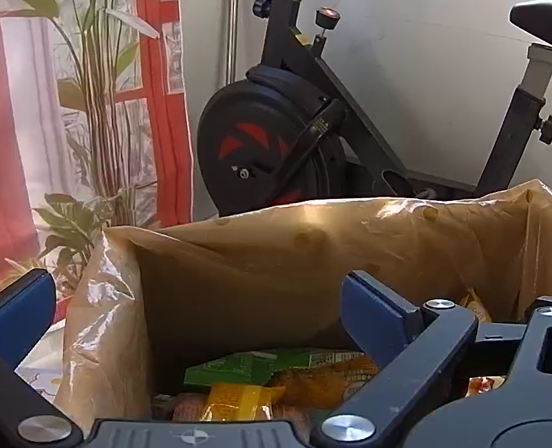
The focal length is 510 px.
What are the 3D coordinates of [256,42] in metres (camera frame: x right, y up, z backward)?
(-0.051, 0.544, -1.488)

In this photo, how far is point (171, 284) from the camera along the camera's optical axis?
12.46 inches

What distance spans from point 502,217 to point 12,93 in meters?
0.706

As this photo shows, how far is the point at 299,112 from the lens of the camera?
1163 millimetres

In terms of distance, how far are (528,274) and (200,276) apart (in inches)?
9.04

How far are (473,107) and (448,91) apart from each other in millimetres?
78

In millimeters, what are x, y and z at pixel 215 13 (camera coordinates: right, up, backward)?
(-169, 623, -1436)

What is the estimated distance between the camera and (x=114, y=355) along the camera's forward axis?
22.9 cm

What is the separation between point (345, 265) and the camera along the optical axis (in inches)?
12.99

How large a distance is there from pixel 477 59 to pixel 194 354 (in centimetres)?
108.0

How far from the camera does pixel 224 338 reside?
339 millimetres

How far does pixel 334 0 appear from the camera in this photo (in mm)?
1302

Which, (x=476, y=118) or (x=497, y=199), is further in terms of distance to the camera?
(x=476, y=118)

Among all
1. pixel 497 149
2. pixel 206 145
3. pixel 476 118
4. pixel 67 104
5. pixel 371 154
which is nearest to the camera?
pixel 67 104

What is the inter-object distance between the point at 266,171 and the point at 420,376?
1.232 meters

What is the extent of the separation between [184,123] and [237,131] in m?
0.281

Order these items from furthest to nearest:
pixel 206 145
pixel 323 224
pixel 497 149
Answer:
pixel 206 145, pixel 497 149, pixel 323 224

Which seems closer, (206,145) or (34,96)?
(34,96)

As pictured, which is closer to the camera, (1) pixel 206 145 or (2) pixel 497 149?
(2) pixel 497 149

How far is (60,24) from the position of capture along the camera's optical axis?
73.8 centimetres

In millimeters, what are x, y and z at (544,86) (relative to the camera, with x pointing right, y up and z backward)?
(497, 229, -825)

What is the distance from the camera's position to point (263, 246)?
1.060 feet

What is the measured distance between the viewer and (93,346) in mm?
217
